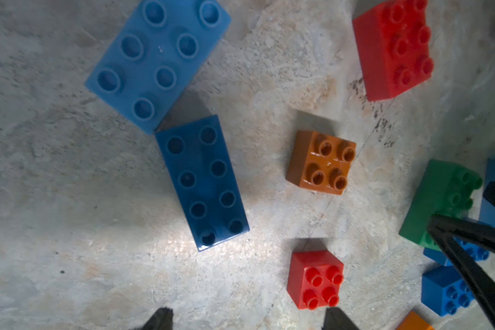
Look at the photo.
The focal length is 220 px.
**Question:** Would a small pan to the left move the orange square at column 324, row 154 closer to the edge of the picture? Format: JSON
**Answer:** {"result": "yes"}

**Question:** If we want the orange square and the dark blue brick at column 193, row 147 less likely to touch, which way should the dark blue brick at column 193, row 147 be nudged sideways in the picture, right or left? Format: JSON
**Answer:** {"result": "left"}

